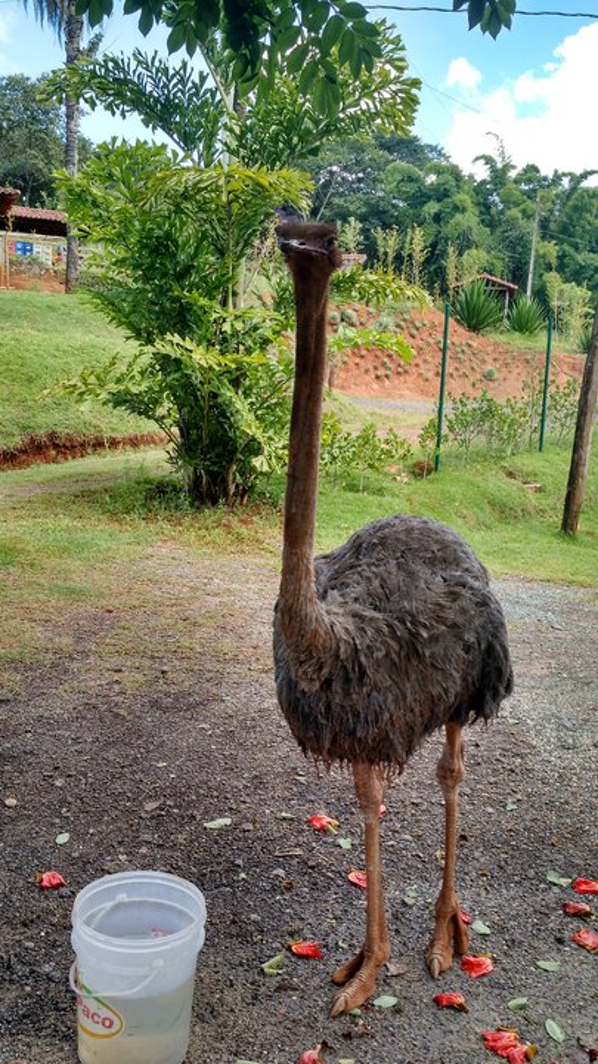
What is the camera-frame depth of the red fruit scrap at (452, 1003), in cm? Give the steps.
Edges: (432, 999), (466, 1004)
Actual size across the line of sight ≈ 9.8 cm
Size in pixels = √((466 − 432)² + (1004 − 999)²) = 34 px
Focal length ≈ 1020 px
Distance from the camera = focal length × actual size / size in pixels = 1020 × 9.8 / 34 = 294.0 cm
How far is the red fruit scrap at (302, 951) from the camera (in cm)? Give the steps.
Edges: (288, 949), (320, 949)
Actual size across the line of sight ≈ 9.7 cm
Size in pixels = 320 − 288 = 32 px
Distance from the camera = focal length × actual size / size in pixels = 1020 × 9.7 / 32 = 309.2 cm
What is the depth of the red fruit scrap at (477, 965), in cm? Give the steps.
Edges: (460, 966), (493, 966)
Actual size across the line of sight ≈ 9.9 cm
Size in pixels = 493 − 460 = 33 px
Distance from the camera = focal length × actual size / size in pixels = 1020 × 9.9 / 33 = 306.0 cm
